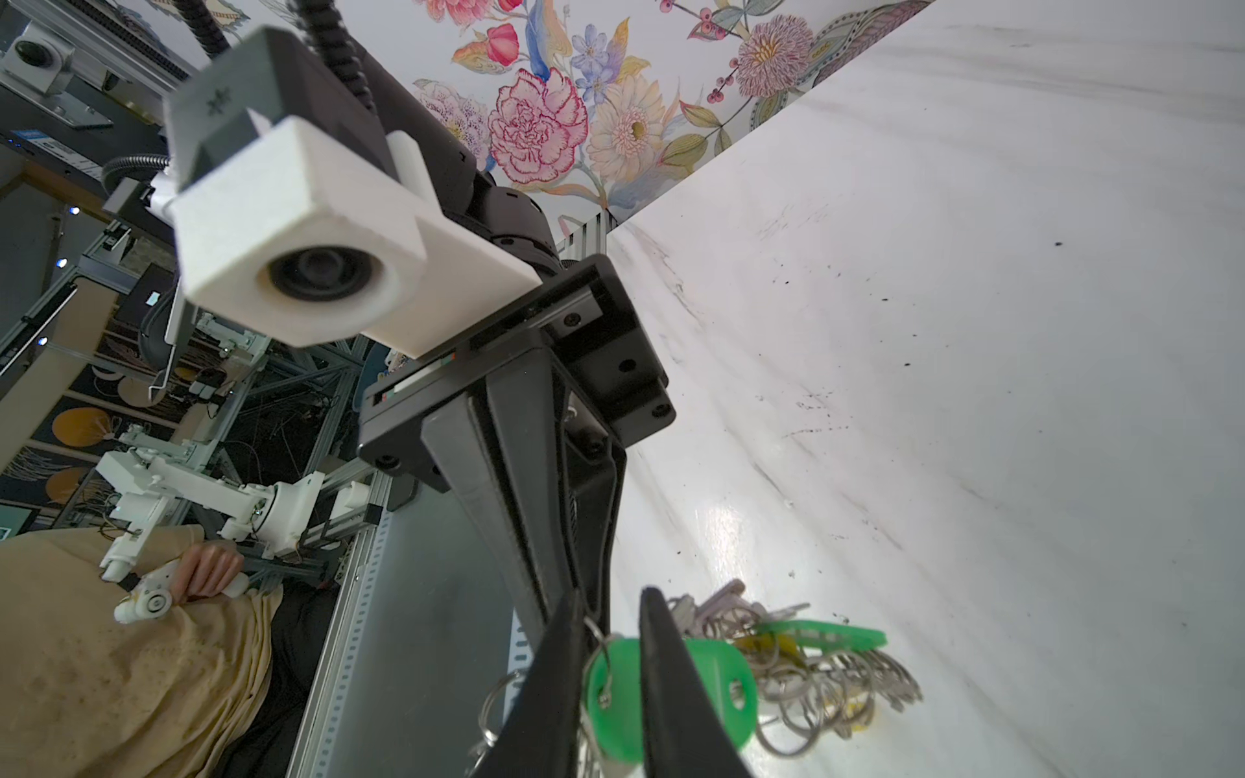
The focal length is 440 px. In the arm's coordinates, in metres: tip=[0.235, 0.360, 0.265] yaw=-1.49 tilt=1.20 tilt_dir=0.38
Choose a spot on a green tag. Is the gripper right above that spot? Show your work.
Green tag: pixel (624, 703)
Spot straight below the gripper: (863, 670)
Error right in the picture ≈ -0.008 m
Error up in the picture ≈ -0.014 m
Picture right, in the arm's axes = (cos(yaw), sin(yaw)) = (cos(-1.49), sin(-1.49)) = (0.081, -0.997)
Picture up, in the arm's axes = (-sin(yaw), cos(yaw)) = (0.997, 0.081)
Move = error right × picture right + error up × picture up = -0.008 × (0.081, -0.997) + (-0.014) × (0.997, 0.081) = (-0.015, 0.007) m
Target = tip + move = (0.235, 0.360) + (-0.015, 0.007) = (0.220, 0.367) m
Length of the move = √((-0.015)² + 0.007²) = 0.017 m
Lined up (within 0.02 m)? 0.017 < 0.02, so yes
